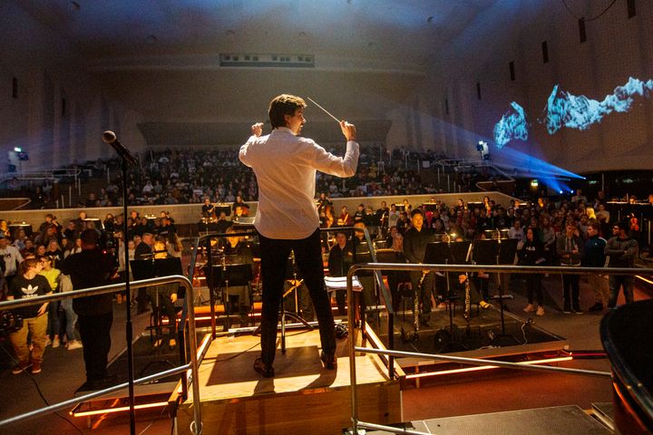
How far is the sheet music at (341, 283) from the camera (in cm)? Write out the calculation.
Edge pixels: (325, 283), (361, 284)
Real size ~ 28.5 cm
Size in pixels = sqrt((361 - 325)**2 + (284 - 283)**2) = 36 px
Focal length ~ 420 px
Depth = focal length * real size / size in pixels = 420 * 28.5 / 36 = 332.5 cm
